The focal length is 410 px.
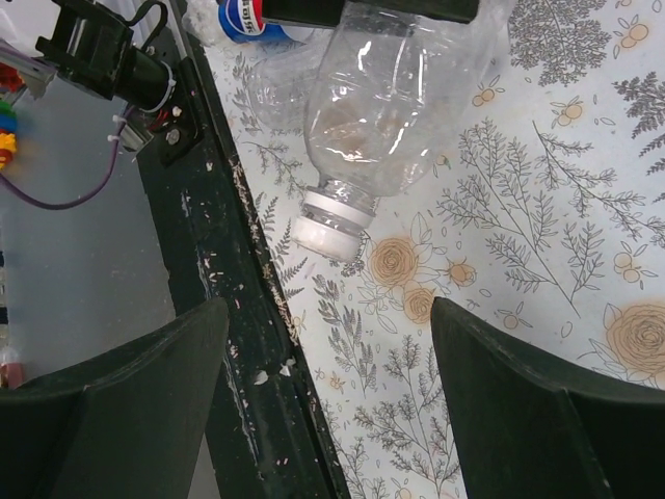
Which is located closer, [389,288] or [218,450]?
[389,288]

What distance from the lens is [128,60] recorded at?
0.443 meters

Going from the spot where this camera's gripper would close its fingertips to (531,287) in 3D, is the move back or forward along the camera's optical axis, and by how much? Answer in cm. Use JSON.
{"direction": "forward", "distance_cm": 12.4}

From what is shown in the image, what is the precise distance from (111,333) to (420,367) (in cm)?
39.9

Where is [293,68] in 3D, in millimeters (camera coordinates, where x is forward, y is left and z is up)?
(410, 40, 187)

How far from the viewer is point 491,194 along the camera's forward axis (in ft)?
0.970

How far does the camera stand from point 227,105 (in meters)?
0.455

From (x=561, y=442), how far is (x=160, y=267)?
474mm

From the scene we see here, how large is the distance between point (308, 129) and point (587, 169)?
0.204 metres

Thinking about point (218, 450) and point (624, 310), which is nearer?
point (624, 310)

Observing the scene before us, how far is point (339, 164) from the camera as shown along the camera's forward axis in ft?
0.534

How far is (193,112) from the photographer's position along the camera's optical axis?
48.0cm

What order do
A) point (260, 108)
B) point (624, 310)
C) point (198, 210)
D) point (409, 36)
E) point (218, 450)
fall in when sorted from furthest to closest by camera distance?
point (198, 210) → point (260, 108) → point (218, 450) → point (624, 310) → point (409, 36)

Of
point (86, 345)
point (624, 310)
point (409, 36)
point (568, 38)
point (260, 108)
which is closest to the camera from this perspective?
point (409, 36)

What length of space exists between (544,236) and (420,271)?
0.090 meters

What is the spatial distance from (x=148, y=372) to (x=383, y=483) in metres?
0.277

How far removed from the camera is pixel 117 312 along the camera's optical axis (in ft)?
1.665

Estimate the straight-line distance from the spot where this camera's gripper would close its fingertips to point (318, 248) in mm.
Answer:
29

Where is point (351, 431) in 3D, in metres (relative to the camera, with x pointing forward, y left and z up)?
(0.325, -0.015, -0.142)

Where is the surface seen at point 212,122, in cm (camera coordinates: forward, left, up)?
(47.0, 13.9, 15.2)

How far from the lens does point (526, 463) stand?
3.03 inches

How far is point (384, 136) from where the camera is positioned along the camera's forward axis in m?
0.157

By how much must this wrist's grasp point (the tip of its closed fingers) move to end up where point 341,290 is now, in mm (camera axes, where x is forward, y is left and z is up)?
(199, -9, -12)

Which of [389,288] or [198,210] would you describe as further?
[198,210]

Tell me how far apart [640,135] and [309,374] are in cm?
29.8

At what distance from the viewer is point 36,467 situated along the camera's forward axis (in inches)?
2.27

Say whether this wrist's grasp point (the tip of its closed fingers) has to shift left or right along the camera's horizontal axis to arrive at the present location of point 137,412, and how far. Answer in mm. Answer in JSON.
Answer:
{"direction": "left", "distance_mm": 38}
